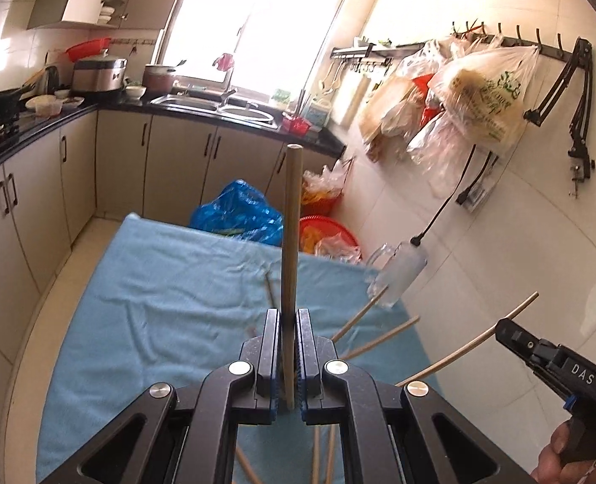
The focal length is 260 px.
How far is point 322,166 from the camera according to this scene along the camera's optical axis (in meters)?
1.45

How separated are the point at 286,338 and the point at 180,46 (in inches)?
80.53

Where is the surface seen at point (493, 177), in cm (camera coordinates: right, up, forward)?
(52.6, 17.7, 53.6)

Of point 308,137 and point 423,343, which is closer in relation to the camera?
point 423,343

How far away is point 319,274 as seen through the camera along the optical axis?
60.3cm

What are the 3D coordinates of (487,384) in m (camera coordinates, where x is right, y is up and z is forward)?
(0.470, -0.342, 0.435)

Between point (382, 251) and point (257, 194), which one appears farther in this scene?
point (257, 194)

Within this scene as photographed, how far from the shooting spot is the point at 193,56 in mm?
1388

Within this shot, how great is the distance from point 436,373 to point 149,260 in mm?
776

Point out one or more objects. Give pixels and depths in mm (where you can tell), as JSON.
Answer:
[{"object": "blue cloth", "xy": [156, 289], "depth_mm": 391}, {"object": "clear glass mug", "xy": [400, 271]}, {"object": "red basket", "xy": [324, 229], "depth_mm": 1061}, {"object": "blue plastic bag", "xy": [236, 212], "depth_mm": 910}]

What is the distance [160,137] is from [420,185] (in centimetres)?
126.3

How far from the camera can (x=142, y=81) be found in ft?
3.93

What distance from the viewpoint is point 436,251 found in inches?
27.87

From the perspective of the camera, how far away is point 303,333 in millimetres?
99

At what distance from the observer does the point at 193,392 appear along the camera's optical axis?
67mm

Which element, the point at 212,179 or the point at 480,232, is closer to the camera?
the point at 480,232

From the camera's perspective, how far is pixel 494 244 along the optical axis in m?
0.52

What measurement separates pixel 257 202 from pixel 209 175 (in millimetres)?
621
